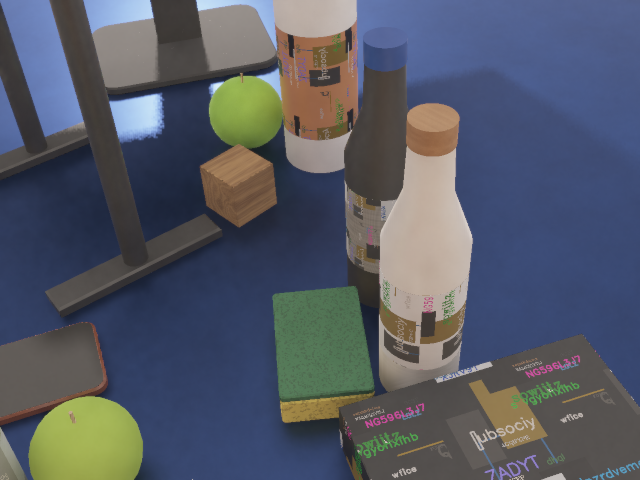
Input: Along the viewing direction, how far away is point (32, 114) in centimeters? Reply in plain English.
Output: It's about 80.9 centimeters away.
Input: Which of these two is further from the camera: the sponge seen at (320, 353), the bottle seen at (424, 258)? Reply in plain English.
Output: The sponge is the farther one.
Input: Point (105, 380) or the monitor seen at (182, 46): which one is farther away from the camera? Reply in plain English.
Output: It would be the monitor seen at (182, 46).
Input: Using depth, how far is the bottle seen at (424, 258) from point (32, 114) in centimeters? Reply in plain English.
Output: Somewhere around 49.4 centimeters.
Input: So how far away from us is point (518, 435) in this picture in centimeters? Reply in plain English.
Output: Approximately 51.4 centimeters.
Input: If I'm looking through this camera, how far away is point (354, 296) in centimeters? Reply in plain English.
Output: 63.3 centimeters, roughly.
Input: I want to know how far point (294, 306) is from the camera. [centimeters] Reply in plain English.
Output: The depth is 62.8 centimeters.
